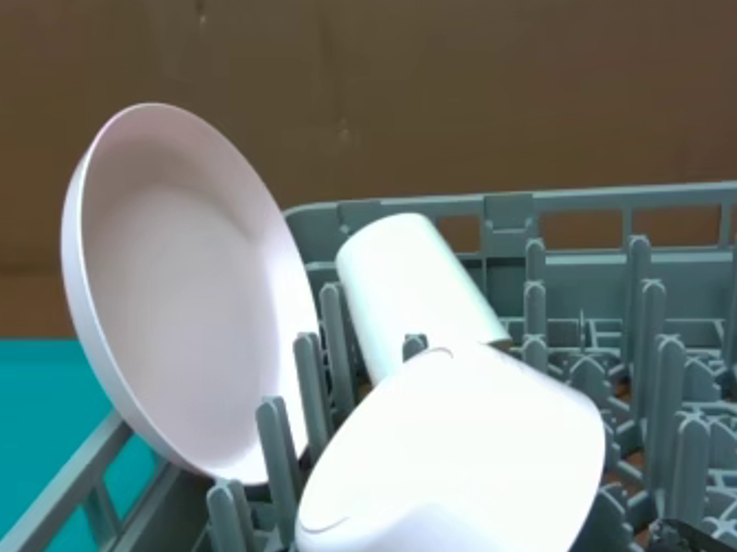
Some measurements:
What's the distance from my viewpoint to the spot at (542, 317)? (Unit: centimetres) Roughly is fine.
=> Roughly 43 cm
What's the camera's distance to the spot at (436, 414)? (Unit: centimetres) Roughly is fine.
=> Roughly 23 cm
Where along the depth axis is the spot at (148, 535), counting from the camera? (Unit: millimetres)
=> Roughly 279 mm
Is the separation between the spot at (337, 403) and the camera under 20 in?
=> Yes
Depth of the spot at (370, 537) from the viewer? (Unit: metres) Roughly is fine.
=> Roughly 0.21 m
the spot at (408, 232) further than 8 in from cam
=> Yes
